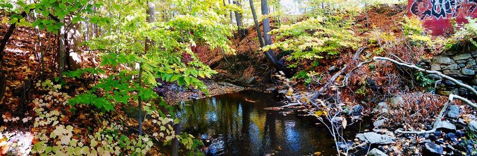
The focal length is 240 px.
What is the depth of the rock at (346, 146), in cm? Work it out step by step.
Edge pixels: (336, 144), (354, 143)
True size ≈ 38.1 cm
Size in pixels = √((354 − 336)² + (144 − 143)²) = 18 px
Distance = focal length × true size / size in pixels = 240 × 38.1 / 18 = 508.0 cm
